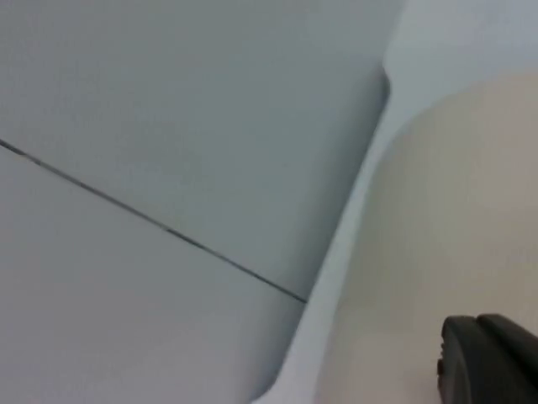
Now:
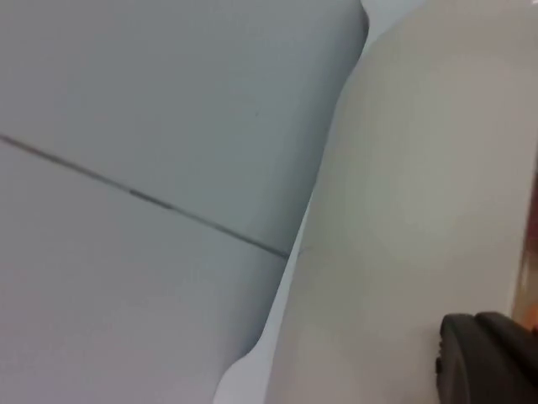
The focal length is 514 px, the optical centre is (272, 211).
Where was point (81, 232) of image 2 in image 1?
[119, 266]
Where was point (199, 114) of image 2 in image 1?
[232, 162]
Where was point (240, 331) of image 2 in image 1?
[255, 370]
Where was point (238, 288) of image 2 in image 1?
[255, 327]
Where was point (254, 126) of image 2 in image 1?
[280, 175]
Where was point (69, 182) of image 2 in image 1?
[114, 219]
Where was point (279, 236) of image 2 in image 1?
[296, 279]
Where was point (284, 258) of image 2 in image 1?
[301, 302]
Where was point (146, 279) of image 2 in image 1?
[172, 313]
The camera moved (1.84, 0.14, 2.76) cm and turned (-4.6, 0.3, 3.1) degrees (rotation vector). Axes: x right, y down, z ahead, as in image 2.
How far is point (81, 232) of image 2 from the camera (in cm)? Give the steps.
Same point in image 1: (119, 266)
Lens distortion: small
Without the rotation = (119, 266) rotated by (4.6, -0.3, -3.1) degrees = (119, 233)
Parallax in x = 119 − 81 = 38 px
Pixels from centre = 119 − 272 = -153 px
Depth = (focal length × move right − pixels from centre × move ahead) ÷ parallax = (514 × 1.84 − (-153) × 2.76) ÷ 38 = (945.76 − (-422.28)) ÷ 38 = 1368.04 ÷ 38 = 36.0 cm
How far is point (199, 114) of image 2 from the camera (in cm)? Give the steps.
Same point in image 1: (232, 162)
Lens distortion: small
Without the rotation = (232, 162) rotated by (4.6, -0.3, -3.1) degrees = (225, 122)
Parallax in x = 225 − 199 = 26 px
Pixels from centre = 225 − 272 = -47 px
Depth = (focal length × move right − pixels from centre × move ahead) ÷ parallax = (514 × 1.84 − (-47) × 2.76) ÷ 26 = (945.76 − (-129.72)) ÷ 26 = 1075.48 ÷ 26 = 41.4 cm
